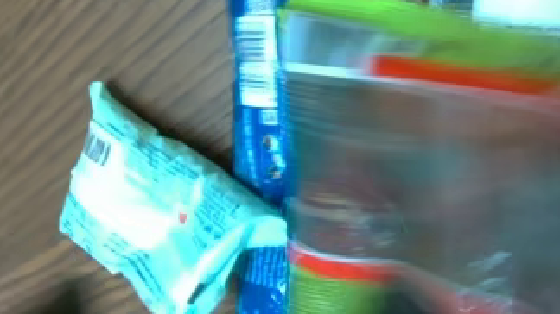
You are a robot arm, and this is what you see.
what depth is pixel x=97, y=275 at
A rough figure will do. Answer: 31 cm
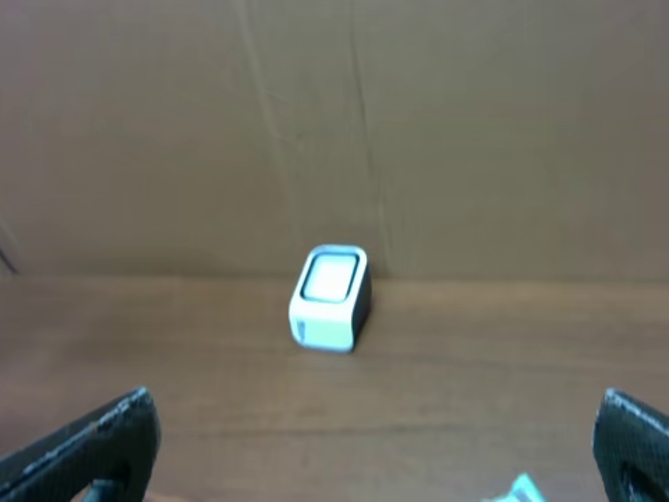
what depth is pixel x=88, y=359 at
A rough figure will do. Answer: 70 cm
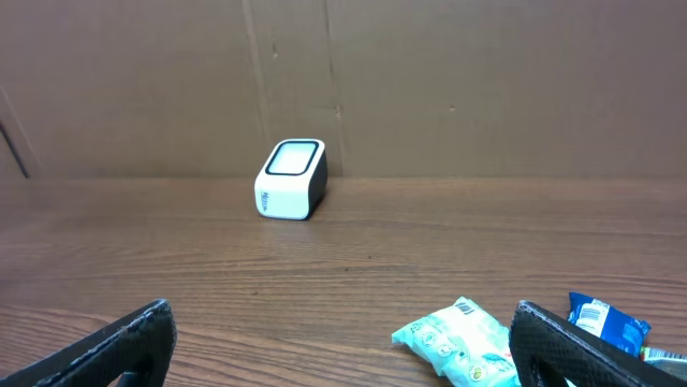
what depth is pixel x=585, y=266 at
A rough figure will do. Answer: 37 cm
